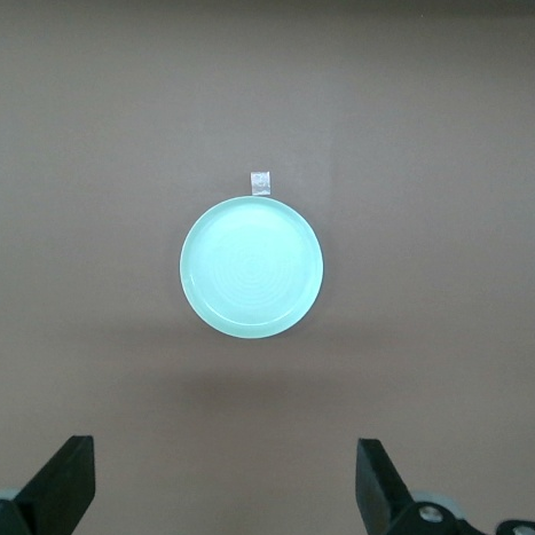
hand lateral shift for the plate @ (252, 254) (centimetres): right 0.7
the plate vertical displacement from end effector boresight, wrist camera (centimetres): up 5.8
